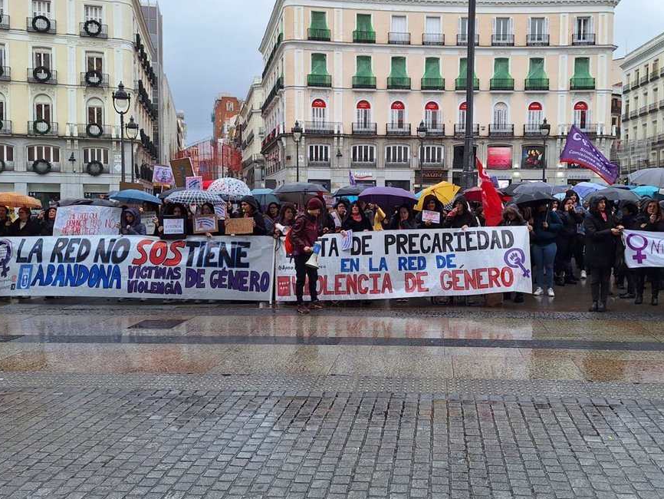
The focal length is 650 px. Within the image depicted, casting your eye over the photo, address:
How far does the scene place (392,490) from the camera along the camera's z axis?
13.1ft

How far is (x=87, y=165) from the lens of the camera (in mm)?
47879

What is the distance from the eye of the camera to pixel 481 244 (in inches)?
411

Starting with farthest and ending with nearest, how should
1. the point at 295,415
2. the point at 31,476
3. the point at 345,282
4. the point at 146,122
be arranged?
the point at 146,122, the point at 345,282, the point at 295,415, the point at 31,476

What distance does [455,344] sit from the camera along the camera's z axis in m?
7.83

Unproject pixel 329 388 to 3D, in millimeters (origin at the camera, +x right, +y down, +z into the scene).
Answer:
(-21, 1295, 6126)

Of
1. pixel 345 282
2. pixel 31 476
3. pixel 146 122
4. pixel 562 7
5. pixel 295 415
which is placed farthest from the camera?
pixel 146 122

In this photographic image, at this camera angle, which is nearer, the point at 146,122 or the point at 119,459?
the point at 119,459

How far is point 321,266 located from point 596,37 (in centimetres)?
4558

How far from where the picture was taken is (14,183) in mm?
46712

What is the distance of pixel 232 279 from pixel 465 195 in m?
4.85

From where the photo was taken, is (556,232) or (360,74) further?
(360,74)

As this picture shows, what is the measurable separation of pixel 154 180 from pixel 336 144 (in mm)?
25628

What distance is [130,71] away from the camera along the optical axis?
162ft

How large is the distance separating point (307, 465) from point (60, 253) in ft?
27.9

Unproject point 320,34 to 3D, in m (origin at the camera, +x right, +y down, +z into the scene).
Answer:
(-0.88, -16.22, 49.10)

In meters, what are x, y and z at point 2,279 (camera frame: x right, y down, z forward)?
(-5.74, 0.51, 11.74)

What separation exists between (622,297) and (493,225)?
2643mm

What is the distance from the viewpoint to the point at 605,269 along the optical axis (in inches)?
385

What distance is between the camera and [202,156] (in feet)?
197

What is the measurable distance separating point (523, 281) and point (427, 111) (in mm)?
41437

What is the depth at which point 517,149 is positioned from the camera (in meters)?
49.2

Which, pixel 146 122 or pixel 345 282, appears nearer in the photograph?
pixel 345 282
